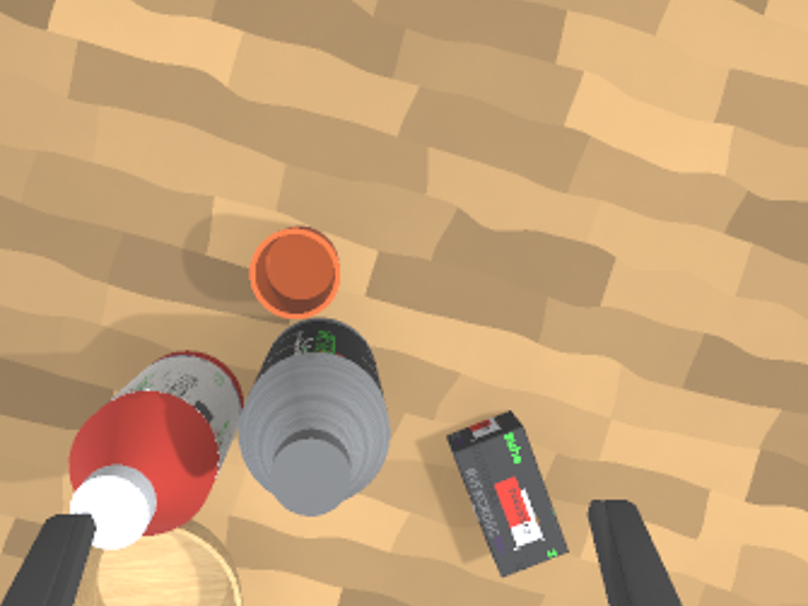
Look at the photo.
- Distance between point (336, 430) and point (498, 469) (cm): 16.9
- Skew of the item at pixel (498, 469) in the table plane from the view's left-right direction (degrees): 69
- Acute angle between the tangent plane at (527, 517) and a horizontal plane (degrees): 0
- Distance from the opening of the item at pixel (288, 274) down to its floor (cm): 5.9
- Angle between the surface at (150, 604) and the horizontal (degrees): 0
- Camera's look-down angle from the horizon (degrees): 82
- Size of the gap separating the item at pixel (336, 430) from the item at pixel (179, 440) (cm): 1.5
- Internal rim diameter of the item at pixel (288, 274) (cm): 4.0
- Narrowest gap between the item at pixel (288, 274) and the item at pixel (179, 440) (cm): 5.1
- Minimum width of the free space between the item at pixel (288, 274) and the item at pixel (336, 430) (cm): 0.9
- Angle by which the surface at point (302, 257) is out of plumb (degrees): 90
